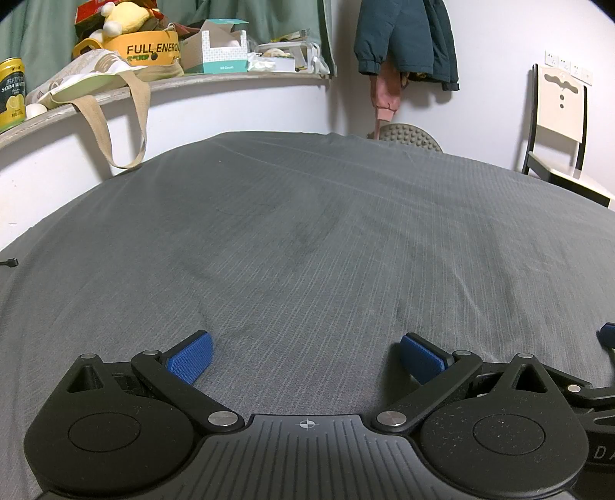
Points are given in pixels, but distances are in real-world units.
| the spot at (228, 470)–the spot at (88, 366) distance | 0.064 m |
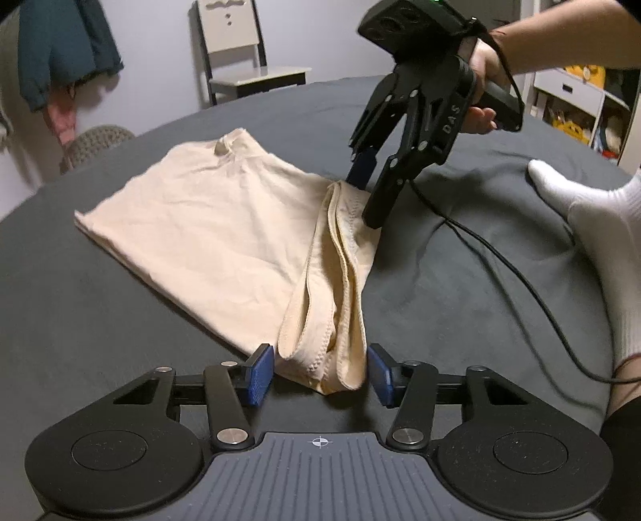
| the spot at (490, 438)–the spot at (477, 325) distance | 0.142 m |
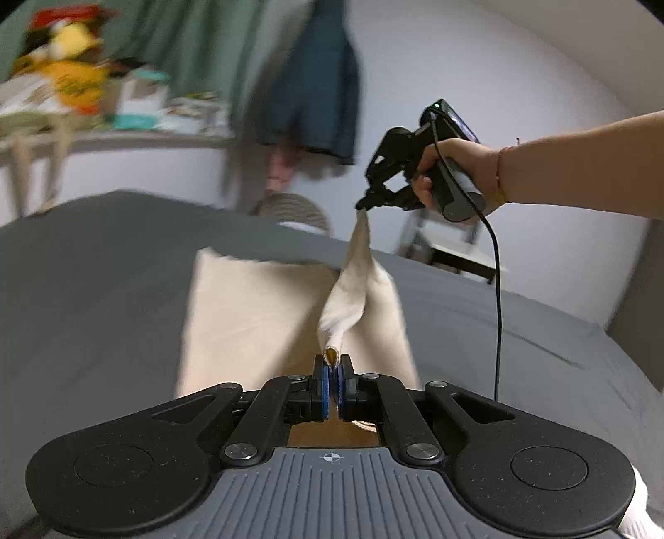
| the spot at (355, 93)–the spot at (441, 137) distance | 1.266 m |
